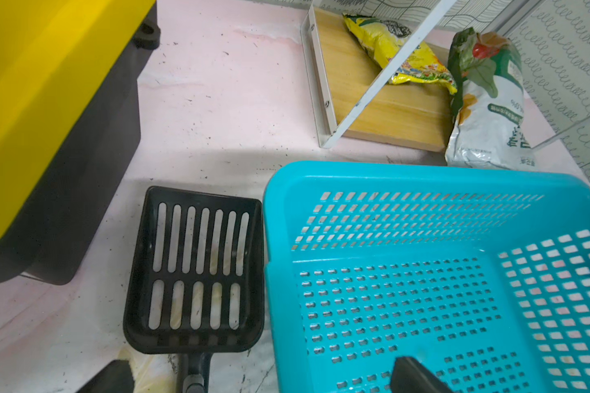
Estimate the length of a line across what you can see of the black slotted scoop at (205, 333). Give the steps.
True size ≈ 9.7 cm
Endpoints: (123, 323), (256, 340)
Apparent size = √((256 − 123)² + (340 − 323)²) = 134 px
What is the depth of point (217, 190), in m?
0.271
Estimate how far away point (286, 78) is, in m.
0.364
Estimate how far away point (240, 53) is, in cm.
35.7
